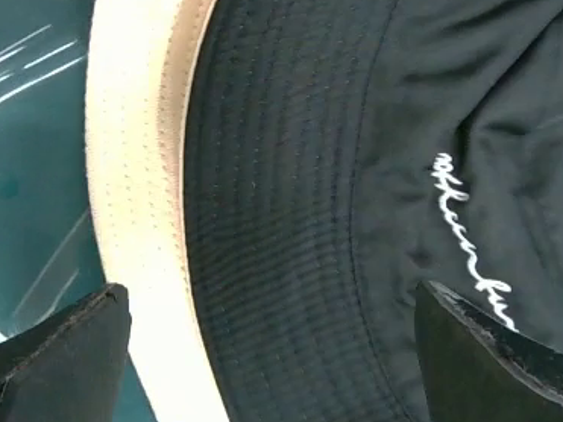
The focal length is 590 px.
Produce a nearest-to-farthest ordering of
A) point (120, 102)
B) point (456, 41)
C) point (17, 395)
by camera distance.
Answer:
point (17, 395), point (120, 102), point (456, 41)

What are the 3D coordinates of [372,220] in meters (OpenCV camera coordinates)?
(0.030, 0.003, 0.197)

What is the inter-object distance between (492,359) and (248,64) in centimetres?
11.5

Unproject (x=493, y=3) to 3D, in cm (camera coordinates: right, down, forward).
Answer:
(7.2, -7.1, 20.4)

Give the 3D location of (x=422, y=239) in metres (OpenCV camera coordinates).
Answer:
(0.048, 0.010, 0.203)

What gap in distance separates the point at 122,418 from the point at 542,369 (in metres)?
0.155

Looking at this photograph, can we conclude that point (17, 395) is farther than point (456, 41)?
No

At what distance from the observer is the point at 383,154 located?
7.76 inches

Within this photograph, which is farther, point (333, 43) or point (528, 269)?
point (528, 269)

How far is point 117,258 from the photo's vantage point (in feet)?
0.589

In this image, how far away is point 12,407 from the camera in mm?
83

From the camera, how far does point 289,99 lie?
18.4 cm

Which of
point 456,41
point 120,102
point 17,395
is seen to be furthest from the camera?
point 456,41

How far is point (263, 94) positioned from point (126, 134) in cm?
4.3

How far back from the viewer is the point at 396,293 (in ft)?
0.656

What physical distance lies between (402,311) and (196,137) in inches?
3.54

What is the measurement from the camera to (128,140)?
0.179 m

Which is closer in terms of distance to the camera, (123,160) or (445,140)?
(123,160)

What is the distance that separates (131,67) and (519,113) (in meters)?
0.136

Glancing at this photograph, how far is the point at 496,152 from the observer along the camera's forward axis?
213mm

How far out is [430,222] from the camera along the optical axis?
0.203m

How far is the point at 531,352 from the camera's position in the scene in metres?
0.098

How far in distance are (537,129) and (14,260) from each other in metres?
0.190
